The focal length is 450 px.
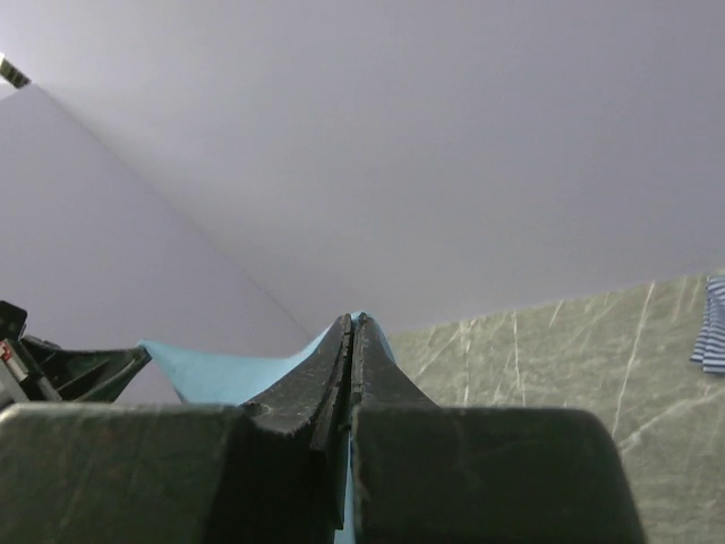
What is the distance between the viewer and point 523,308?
0.861m

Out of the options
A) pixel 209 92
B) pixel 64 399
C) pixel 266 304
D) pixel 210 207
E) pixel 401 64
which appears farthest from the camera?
pixel 266 304

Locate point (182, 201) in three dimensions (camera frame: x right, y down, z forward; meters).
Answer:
(-0.421, -0.153, 0.990)

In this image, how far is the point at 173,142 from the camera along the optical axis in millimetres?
869

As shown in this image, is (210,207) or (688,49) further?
(210,207)

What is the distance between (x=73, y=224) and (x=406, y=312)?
0.700 meters

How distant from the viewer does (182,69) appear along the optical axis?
2.429ft

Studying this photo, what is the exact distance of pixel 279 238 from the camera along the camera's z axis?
97.1cm

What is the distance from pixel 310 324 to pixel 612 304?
2.369ft

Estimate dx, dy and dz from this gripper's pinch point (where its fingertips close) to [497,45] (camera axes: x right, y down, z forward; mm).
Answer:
(165, -301, 410)

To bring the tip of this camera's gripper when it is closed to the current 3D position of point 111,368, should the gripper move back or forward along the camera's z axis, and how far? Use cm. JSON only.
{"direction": "forward", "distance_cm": 28.6}

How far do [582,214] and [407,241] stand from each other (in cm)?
31.0

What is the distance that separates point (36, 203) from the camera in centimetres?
82.2

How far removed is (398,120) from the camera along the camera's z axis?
678 millimetres

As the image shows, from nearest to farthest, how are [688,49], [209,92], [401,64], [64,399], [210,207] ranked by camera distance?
1. [64,399]
2. [688,49]
3. [401,64]
4. [209,92]
5. [210,207]

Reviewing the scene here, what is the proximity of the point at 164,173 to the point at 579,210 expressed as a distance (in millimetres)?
814

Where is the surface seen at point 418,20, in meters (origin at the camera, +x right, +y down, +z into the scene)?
(0.060, -0.320, 0.569)

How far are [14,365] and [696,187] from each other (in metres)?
0.827

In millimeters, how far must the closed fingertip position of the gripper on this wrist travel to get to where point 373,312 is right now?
903

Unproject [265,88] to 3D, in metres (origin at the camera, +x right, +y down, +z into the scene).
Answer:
(-0.171, -0.291, 0.716)

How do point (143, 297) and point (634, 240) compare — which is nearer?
point (634, 240)

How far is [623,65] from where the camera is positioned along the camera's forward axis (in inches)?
20.76

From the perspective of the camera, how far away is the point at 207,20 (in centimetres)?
66.4

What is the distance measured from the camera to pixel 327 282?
102.7 centimetres

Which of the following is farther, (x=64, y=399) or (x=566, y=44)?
(x=566, y=44)

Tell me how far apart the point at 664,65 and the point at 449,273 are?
0.476 m

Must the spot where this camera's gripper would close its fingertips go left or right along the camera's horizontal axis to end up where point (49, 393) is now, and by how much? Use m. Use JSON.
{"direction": "left", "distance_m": 0.294}
